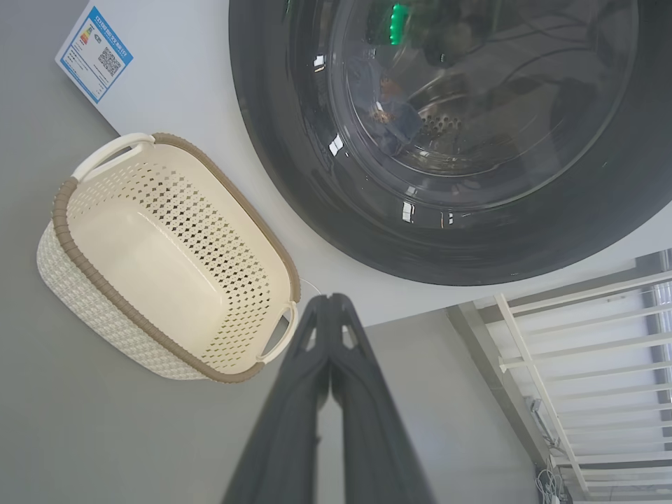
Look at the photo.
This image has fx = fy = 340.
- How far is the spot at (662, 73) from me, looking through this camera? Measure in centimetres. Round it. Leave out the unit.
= 26
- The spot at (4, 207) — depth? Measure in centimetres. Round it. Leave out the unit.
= 35
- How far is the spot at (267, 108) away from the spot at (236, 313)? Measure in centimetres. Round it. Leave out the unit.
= 31
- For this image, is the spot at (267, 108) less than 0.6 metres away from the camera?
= Yep.
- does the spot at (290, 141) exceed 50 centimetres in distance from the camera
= Nope.
